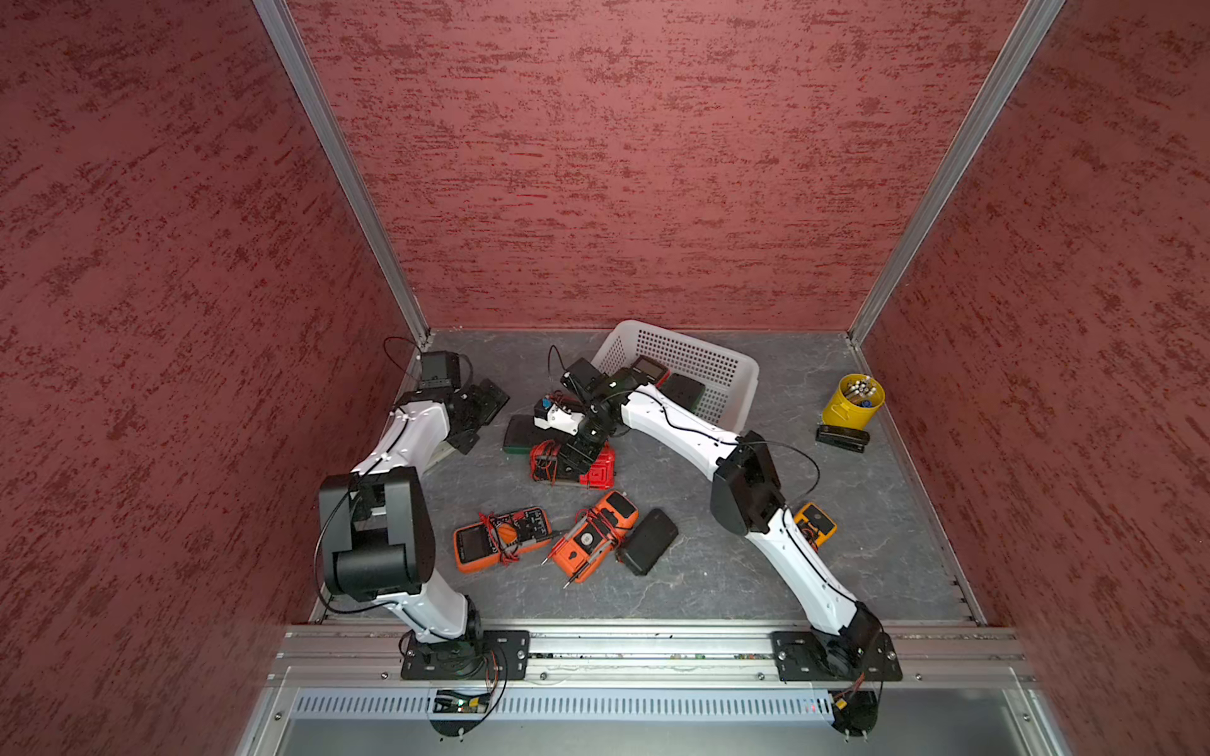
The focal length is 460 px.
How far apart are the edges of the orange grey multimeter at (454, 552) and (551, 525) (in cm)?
17.7
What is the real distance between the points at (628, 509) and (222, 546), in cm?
62.6
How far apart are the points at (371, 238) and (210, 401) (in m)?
0.517
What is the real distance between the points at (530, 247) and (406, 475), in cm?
71.2
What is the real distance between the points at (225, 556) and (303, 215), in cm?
56.6
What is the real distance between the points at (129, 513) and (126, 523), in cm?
1.0
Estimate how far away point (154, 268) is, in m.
0.549
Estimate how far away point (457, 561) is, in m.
0.807
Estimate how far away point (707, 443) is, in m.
0.631
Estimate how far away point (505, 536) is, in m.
0.836
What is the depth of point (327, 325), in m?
0.873
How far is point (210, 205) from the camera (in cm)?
62.4
